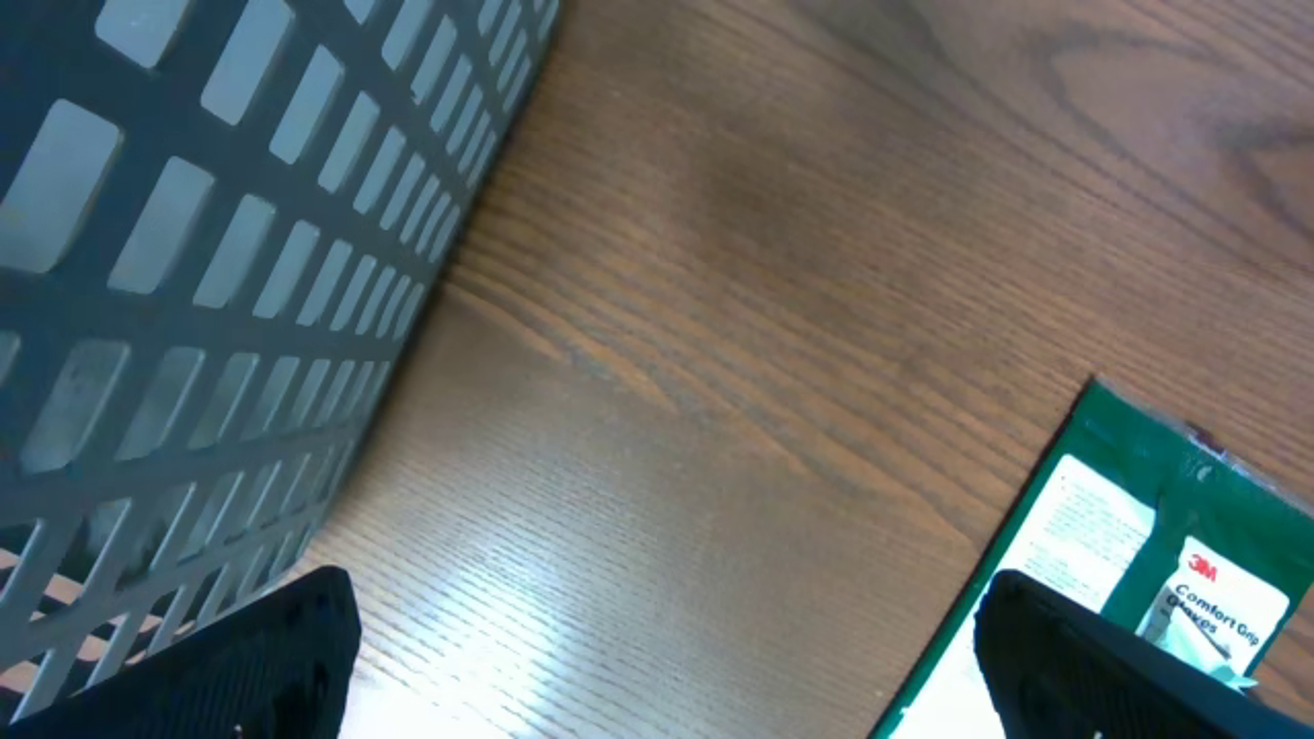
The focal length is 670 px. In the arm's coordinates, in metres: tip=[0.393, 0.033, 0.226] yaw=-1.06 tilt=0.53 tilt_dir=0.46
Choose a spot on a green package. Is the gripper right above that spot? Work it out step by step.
Green package: at (1146, 526)
Where the gripper would land: (642, 476)
Error right in the picture ≈ 0.244 m
Error up in the picture ≈ -0.021 m
Picture right, in the arm's axes = (cos(yaw), sin(yaw)) = (cos(-1.06), sin(-1.06)) = (0.489, -0.872)
Picture up, in the arm's axes = (-sin(yaw), cos(yaw)) = (0.872, 0.489)
Move = error right × picture right + error up × picture up = 0.244 × (0.489, -0.872) + (-0.021) × (0.872, 0.489) = (0.101, -0.223) m
Target = tip + move = (0.393, 0.033) + (0.101, -0.223) = (0.494, -0.190) m
Distance to move = √(0.101² + (-0.223)²) = 0.245 m
Lined up (within 0.02 m)? 0.245 ≥ 0.02, so no
